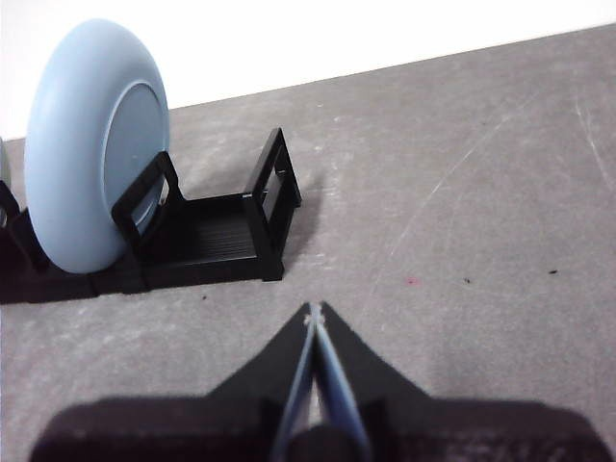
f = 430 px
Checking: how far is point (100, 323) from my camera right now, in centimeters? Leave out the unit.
34.3
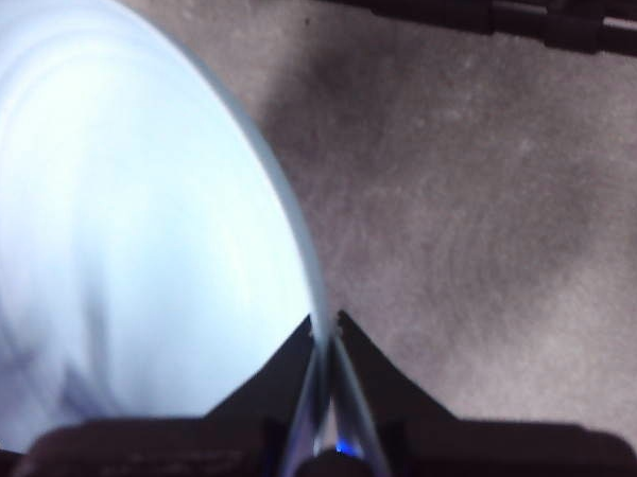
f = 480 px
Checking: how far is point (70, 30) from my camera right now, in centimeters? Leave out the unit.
15.4
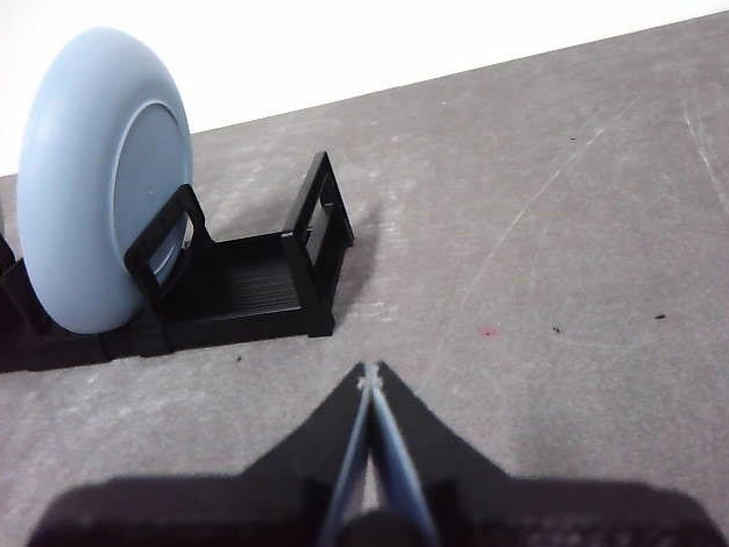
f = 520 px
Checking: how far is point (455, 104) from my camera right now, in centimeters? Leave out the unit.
62.8
